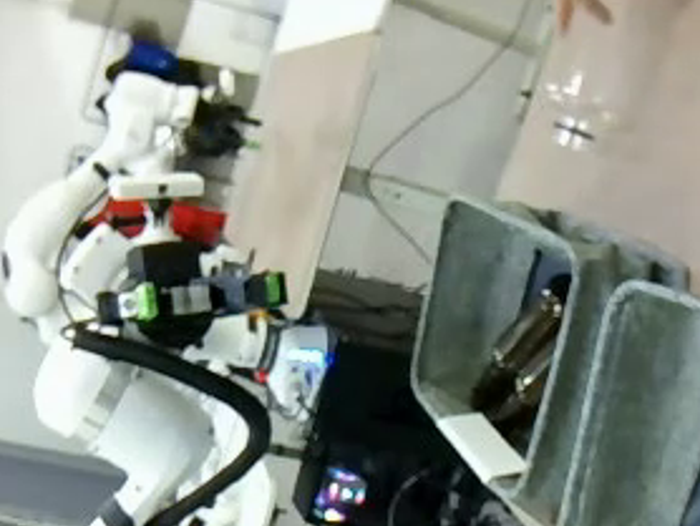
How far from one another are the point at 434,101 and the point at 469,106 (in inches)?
4.33

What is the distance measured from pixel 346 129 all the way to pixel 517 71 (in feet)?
3.62

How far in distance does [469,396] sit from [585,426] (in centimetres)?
32.4

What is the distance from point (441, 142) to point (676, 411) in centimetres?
215.5

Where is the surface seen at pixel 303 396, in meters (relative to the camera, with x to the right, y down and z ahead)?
(-0.095, 0.267, 1.840)

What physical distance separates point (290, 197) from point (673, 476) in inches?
60.19

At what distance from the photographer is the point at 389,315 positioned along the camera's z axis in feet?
6.71

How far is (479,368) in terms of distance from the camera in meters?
0.96

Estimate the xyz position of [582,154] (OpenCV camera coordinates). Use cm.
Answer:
(24.0, -11.7, 93.3)

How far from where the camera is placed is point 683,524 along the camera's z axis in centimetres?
63.3

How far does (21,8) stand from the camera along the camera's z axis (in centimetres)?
502.3

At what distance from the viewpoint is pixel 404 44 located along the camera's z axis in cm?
271.8

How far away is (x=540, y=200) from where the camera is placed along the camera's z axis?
1001 millimetres

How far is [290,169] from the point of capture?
2.16 metres

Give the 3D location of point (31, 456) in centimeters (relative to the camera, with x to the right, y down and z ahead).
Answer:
(-202.6, 116.6, 546.9)

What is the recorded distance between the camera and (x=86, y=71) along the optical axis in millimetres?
5183

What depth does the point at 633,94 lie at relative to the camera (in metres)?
0.86
